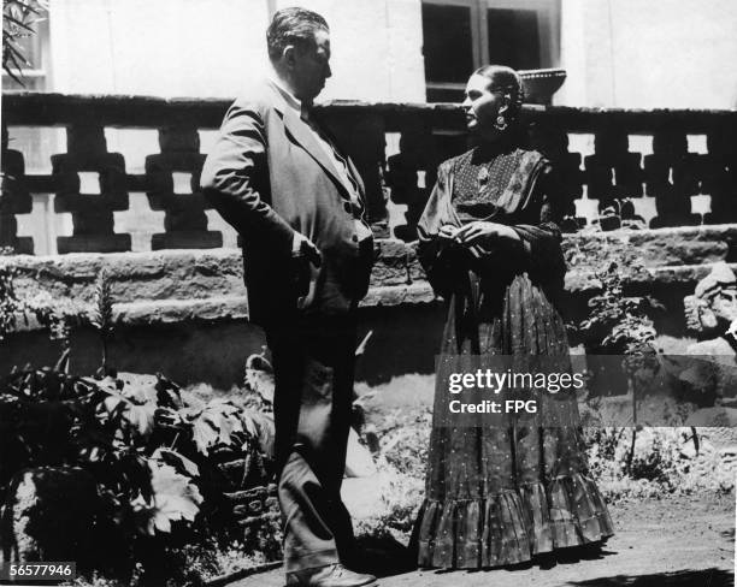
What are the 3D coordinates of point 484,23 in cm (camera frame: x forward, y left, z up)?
(587, -63, 146)

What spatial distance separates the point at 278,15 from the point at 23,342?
1.61 metres

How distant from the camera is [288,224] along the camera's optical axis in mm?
3389

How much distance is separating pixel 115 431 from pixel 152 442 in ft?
0.48

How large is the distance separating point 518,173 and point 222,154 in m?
1.13

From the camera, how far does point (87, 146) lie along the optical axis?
175 inches

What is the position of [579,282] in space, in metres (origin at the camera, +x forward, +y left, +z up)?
(5.02, -0.97, 0.05)

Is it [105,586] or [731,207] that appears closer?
[105,586]

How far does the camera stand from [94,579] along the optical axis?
11.9 ft

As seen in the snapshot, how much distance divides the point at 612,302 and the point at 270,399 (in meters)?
1.69

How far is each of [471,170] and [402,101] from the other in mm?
1122

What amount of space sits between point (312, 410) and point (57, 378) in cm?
107

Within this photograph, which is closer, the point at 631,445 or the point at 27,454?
the point at 27,454

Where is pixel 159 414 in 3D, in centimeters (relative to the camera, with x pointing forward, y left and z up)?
(394, 76, -44)

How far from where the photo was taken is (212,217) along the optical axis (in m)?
4.81

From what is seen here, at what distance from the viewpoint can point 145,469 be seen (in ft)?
12.3

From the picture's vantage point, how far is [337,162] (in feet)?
11.9

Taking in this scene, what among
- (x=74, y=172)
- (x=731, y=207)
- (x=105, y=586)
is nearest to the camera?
(x=105, y=586)

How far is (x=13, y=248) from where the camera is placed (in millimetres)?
4297

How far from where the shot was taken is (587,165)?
5.19m

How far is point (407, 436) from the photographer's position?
4.55 m

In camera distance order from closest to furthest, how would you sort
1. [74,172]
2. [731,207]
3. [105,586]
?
[105,586] < [74,172] < [731,207]

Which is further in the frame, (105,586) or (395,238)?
(395,238)
